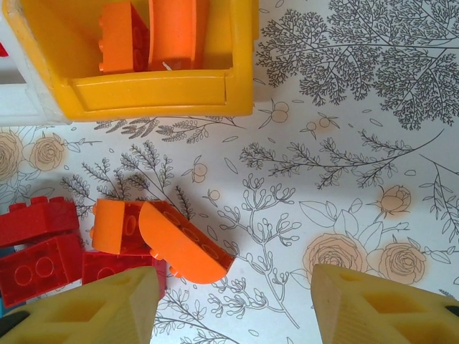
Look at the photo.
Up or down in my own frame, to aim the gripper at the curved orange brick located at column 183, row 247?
down
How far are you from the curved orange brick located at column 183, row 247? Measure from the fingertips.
7.3 cm
